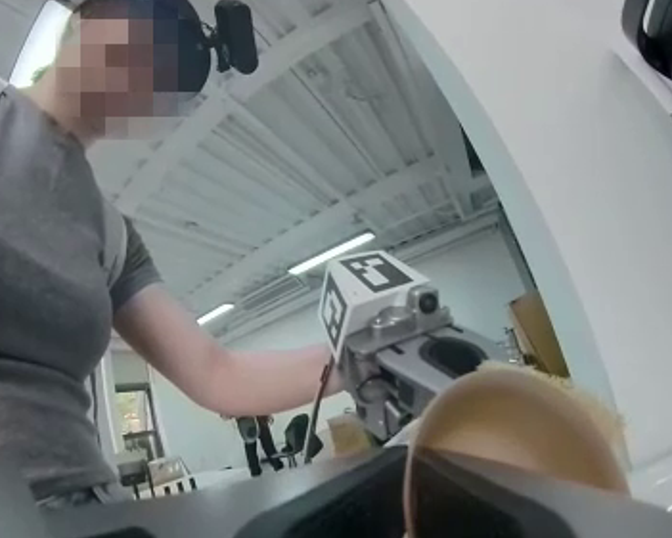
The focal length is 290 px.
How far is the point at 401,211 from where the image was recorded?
350.8cm

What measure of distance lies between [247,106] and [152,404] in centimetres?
406.8

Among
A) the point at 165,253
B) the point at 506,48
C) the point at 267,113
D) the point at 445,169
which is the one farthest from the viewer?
the point at 165,253

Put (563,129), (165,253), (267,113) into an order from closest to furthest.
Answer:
(563,129), (267,113), (165,253)

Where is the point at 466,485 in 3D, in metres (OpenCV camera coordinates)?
(0.035, 0.063, 0.064)

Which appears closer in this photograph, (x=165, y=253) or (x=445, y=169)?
(x=445, y=169)

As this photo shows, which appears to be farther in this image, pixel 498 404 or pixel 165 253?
pixel 165 253

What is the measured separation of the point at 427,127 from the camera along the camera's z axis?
217.5cm

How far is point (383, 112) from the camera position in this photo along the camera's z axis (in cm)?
226.7

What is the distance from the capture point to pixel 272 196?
3036mm

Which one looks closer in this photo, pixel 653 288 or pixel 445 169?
pixel 653 288

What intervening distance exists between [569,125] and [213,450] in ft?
14.40

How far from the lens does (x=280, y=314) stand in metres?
4.40

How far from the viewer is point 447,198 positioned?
3377 millimetres

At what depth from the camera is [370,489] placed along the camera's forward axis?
0.255 feet

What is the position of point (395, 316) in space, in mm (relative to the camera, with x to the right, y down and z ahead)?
(46, 37, 223)

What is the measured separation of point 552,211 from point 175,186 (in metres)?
2.94

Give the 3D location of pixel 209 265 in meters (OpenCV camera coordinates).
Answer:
(-1.689, -0.073, 3.948)

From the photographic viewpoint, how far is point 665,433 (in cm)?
14.2

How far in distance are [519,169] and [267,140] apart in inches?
94.76

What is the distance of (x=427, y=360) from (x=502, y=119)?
13.21 inches

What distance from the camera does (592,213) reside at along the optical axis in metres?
0.24

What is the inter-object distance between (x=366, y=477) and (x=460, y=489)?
0.100 feet
